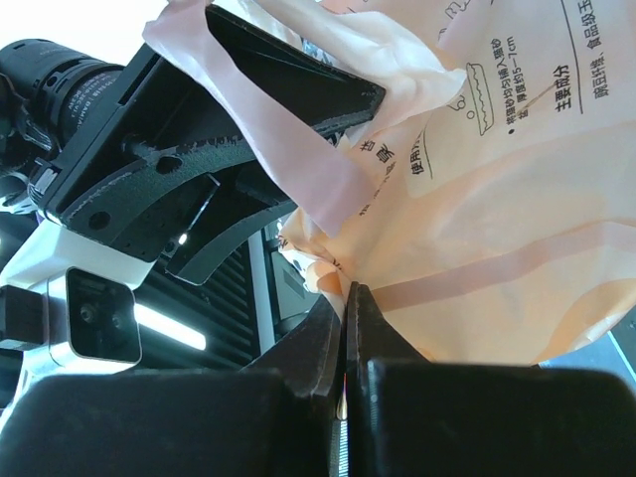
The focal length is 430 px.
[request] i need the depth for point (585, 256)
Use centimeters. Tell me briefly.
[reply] It's about 11.2 centimetres away.
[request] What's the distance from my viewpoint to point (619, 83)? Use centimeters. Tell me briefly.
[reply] Maybe 9.9 centimetres.
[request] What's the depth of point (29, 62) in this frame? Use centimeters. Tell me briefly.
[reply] 21.9 centimetres, roughly.
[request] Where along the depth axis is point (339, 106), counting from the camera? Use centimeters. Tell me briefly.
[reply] Maybe 14.1 centimetres.
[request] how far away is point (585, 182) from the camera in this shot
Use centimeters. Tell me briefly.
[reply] Looks like 10.7 centimetres.
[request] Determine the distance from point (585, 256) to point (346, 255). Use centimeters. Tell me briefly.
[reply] roughly 6.7 centimetres
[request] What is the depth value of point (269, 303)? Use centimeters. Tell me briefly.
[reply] It's roughly 402.5 centimetres from the lens.
